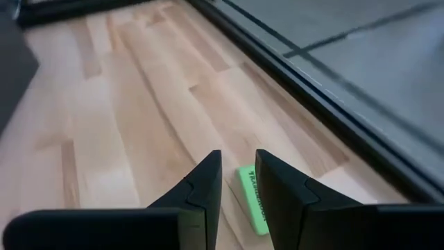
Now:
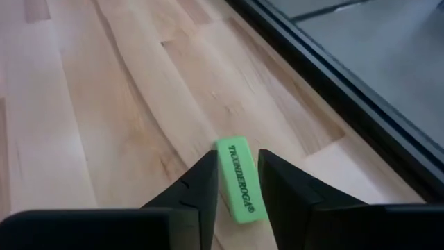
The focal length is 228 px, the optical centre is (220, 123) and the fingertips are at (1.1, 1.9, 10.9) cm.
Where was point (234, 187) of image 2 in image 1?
[254, 205]
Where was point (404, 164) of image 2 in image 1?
[404, 185]
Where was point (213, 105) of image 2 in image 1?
[234, 138]
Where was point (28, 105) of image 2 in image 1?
[89, 145]
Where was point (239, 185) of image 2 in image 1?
[259, 203]
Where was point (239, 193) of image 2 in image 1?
[259, 210]
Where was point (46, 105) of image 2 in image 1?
[103, 145]
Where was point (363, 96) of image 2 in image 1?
[361, 126]
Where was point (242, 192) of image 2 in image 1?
[261, 210]
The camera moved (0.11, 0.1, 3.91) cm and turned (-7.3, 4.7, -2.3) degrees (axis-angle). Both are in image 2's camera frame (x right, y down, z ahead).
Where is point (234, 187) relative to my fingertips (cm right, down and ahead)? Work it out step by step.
In image 1: (254, 205)
Lens distortion: small
With the camera's turn undone = (254, 205) rotated by (7.3, -4.7, 2.3) degrees = (232, 174)
Parallax in y = 174 - 187 = -13 px
Pixels from centre = 174 - 123 = 51 px
Depth = (focal length × move down - pixels from centre × move ahead) / parallax = (228 × 0.1 - 51 × 3.91) / (-13) = (22.8 - 199.41) / (-13) = -176.61 / (-13) = 13.6 cm
Right of the camera = (x - centre x) × depth / focal length = (234 - 220) × 13.6 / 228 = 0.8 cm
Down from the camera = (y - centre y) × depth / focal length = (187 - 123) × 13.6 / 228 = 3.8 cm
From the fingertips = (right, down, depth) - fingertips = (0.8, 3.8, 13.6) - (1.1, 1.9, 10.9) = (-0.3, 1.9, 2.7) cm
Would closing now pinch that exact spot? no
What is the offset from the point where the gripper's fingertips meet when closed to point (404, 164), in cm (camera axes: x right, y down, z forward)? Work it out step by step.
In image 1: (404, 185)
Lens distortion: small
With the camera's turn undone = (404, 185) rotated by (7.3, -4.7, 2.3) degrees = (369, 158)
Parallax in x = 369 - 404 = -35 px
Pixels from centre = 369 - 220 = 149 px
Depth = (focal length × move right - pixels from centre × move ahead) / parallax = (228 × 0.11 - 149 × 3.91) / (-35) = (25.08 - 582.59) / (-35) = -557.51 / (-35) = 15.9 cm
Right of the camera ≈ 13.0 cm
Down from the camera ≈ 2.9 cm
From the fingertips = (right, down, depth) - fingertips = (13.0, 2.9, 15.9) - (1.1, 1.9, 10.9) = (11.9, 1.0, 5.0) cm
Would closing now pinch that exact spot? no
